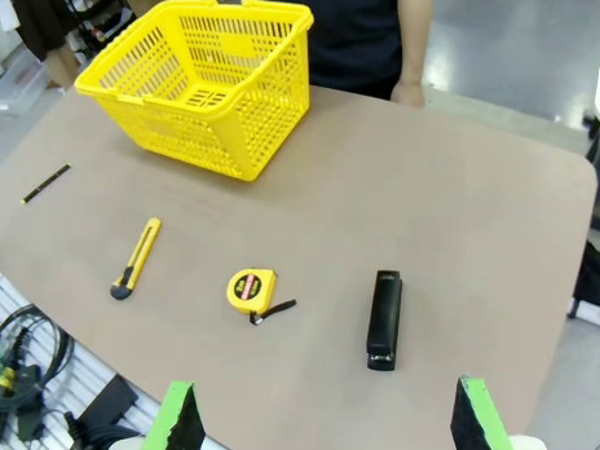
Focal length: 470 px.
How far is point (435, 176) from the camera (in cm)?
67.6
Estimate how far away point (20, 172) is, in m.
0.908
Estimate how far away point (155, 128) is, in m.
0.696
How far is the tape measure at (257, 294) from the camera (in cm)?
63.8
